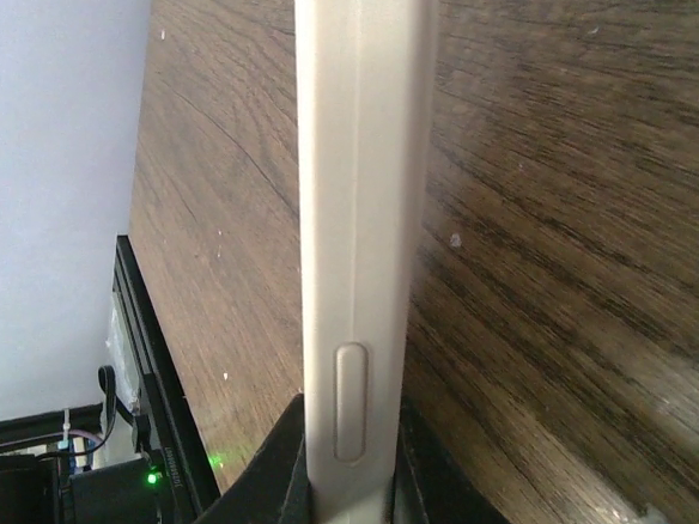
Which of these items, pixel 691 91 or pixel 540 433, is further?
pixel 540 433

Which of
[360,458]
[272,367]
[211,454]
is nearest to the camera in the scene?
[360,458]

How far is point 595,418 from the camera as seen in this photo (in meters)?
0.091

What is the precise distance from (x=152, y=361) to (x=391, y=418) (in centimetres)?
37.7

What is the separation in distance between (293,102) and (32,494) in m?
0.287

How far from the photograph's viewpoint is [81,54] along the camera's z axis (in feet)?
1.398

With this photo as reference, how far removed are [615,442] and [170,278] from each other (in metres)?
0.315

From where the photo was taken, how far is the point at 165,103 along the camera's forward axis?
345mm

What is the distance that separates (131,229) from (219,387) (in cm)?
26.9

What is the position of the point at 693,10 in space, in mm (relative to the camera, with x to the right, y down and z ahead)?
(56, -41, 76)

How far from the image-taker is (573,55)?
92 mm

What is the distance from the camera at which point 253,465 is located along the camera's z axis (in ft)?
0.214

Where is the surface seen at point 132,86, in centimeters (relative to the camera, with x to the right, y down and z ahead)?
(-21.9, -17.7, 46.2)

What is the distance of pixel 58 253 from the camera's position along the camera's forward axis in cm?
51.7

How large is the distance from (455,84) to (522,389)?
0.076 m

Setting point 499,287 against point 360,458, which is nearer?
point 360,458

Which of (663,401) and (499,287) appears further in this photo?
(499,287)

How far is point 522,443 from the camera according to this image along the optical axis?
10.5 centimetres

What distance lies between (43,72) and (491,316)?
1.571 ft

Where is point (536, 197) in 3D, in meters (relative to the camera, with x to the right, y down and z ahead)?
(0.040, -0.014, 0.100)

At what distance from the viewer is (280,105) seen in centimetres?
19.5

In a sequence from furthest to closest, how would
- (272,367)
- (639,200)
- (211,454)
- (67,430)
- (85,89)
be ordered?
(67,430), (85,89), (211,454), (272,367), (639,200)

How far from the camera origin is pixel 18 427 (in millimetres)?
600
